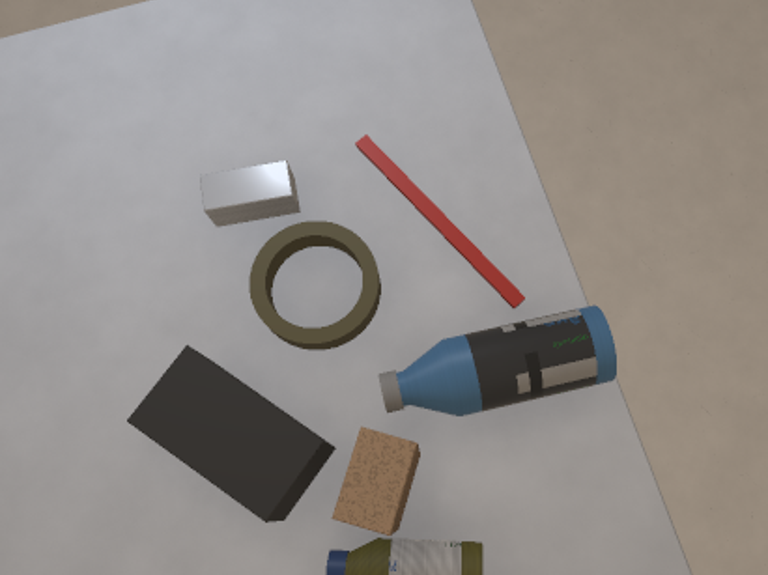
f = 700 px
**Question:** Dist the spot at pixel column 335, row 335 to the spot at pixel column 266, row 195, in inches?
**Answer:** 4.9 inches.

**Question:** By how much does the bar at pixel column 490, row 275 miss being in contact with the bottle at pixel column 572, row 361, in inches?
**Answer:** 0.9 inches.

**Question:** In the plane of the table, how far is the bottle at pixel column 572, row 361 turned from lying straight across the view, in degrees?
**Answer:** 12°.

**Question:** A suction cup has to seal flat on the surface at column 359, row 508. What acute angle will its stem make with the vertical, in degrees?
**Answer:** 0°.

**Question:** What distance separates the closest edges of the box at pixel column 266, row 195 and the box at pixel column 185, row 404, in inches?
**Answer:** 4.5 inches.

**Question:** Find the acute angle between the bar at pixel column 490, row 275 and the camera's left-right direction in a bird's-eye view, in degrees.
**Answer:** 49°.

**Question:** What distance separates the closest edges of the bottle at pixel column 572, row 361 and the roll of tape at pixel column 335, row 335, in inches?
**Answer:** 1.6 inches.

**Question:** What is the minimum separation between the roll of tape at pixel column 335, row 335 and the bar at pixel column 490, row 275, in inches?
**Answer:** 2.2 inches.

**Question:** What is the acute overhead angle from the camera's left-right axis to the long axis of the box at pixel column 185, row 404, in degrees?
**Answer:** 36°.

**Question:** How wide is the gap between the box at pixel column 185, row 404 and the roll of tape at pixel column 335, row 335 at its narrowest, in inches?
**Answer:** 1.8 inches.

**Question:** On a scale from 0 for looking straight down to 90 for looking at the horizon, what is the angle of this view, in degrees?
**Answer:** 18°.

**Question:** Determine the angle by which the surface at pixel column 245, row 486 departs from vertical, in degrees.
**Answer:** 90°.

